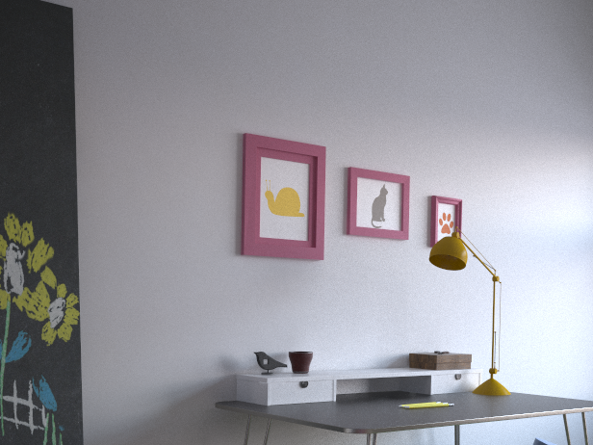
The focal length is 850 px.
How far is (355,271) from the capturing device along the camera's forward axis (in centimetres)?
345

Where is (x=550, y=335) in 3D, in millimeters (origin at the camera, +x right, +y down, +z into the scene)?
(1268, 562, 4190)

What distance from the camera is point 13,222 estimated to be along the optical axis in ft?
8.31

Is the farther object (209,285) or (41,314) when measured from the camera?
(209,285)

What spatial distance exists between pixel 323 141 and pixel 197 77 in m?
0.59

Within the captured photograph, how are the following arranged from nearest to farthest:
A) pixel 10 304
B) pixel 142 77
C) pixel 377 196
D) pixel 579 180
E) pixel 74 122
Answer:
pixel 10 304 < pixel 74 122 < pixel 142 77 < pixel 377 196 < pixel 579 180

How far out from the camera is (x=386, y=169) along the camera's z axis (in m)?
3.58

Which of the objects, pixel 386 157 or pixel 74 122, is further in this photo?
pixel 386 157

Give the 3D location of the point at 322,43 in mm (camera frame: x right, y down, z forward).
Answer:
(101, -687, 3416)

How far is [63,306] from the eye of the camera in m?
2.57

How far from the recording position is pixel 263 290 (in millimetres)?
3168

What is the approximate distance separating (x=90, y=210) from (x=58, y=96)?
0.36 meters

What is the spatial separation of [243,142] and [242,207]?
0.24 metres

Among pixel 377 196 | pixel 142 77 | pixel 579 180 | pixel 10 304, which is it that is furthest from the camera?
pixel 579 180

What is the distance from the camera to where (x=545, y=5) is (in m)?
4.29

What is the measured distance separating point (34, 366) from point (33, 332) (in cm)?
10

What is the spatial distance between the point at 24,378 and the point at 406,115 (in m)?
1.96

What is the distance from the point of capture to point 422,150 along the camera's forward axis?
3.72 meters

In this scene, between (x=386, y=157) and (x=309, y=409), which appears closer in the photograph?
(x=309, y=409)

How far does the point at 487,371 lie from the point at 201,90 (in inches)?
73.4

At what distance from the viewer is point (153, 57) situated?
297cm

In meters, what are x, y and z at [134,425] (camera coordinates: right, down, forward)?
(-0.54, 0.68, 2.81)

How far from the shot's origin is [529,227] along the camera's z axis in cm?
413
